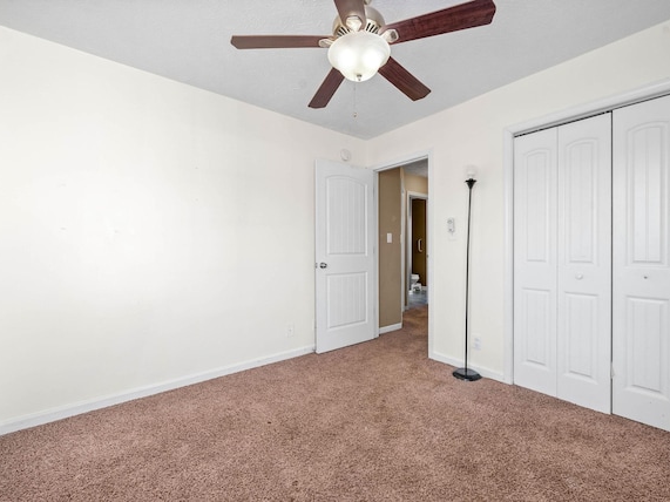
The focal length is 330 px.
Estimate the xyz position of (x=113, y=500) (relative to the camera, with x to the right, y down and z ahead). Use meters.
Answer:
(-1.02, 1.15, 1.53)

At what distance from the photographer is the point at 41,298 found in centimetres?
221

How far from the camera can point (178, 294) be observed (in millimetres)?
2765

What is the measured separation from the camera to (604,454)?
1.78m

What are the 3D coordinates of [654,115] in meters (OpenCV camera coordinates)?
(2.02, -0.86, 2.04)

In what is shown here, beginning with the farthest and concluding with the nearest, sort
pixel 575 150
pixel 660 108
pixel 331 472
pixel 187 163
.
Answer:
pixel 187 163 → pixel 575 150 → pixel 660 108 → pixel 331 472

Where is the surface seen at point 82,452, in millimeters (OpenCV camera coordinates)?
(-1446, 1154, 1902)

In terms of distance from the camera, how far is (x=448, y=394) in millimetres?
2538

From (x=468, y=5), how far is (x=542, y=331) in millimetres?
2361

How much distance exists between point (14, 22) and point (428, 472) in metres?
3.56

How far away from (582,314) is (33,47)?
4205 millimetres

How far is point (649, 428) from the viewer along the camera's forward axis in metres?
2.02

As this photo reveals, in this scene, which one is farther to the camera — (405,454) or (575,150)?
(575,150)

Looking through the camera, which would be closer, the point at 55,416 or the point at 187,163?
the point at 55,416

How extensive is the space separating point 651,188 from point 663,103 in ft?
1.71

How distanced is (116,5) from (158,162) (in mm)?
1055

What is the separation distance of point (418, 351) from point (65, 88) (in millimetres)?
3782

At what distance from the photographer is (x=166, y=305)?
2701 millimetres

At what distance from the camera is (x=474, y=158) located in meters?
2.97

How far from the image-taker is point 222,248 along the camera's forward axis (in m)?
3.00

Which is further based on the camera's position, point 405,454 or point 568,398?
point 568,398

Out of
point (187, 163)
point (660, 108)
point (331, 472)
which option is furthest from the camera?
point (187, 163)

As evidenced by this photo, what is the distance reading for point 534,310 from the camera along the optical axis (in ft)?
8.63
